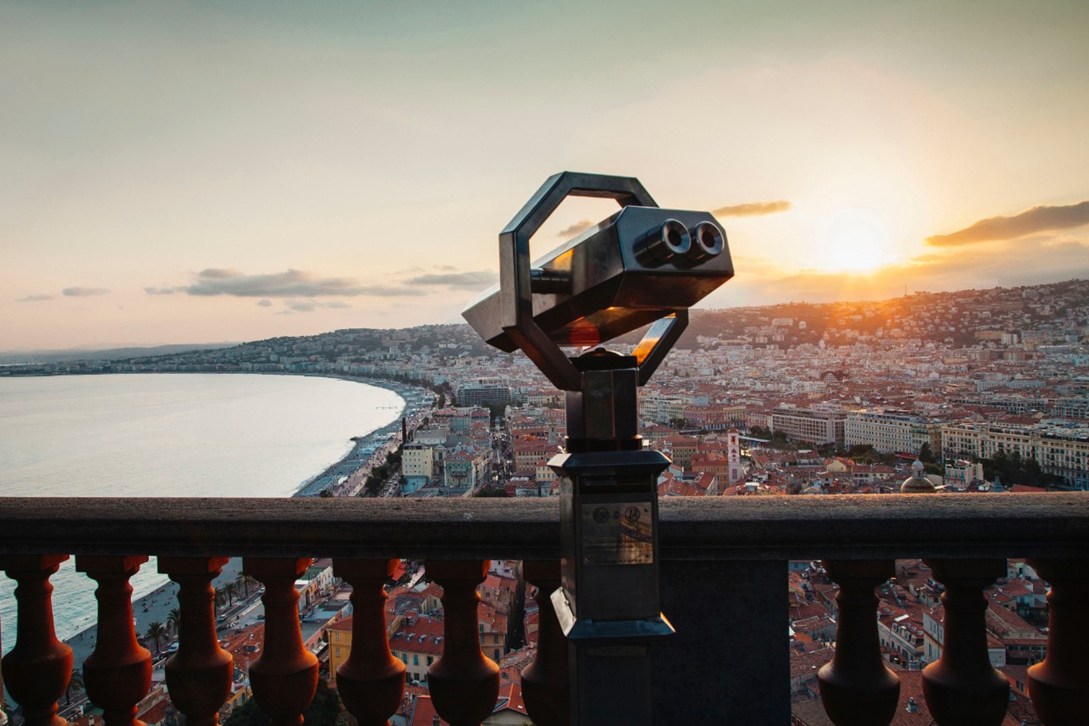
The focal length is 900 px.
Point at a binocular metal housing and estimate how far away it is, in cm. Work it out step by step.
Pixel: (599, 274)
Opposite edges: (466, 320), (723, 231)
Size in the image = sqrt((723 - 466)^2 + (320 - 231)^2) = 272 px
Physical size: about 47.1 cm
Depth = focal length * physical size / size in the image = 900 * 47.1 / 272 = 155.8 cm
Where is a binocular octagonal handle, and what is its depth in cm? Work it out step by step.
Pixel: (523, 275)
Opposite edges: (529, 358), (577, 173)
Size in the image = sqrt((577 - 529)^2 + (358 - 173)^2) = 191 px
Physical size: about 33.2 cm
Depth = focal length * physical size / size in the image = 900 * 33.2 / 191 = 156.4 cm
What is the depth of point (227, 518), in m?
1.732
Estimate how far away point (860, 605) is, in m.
1.725
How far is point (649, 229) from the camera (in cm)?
152.8
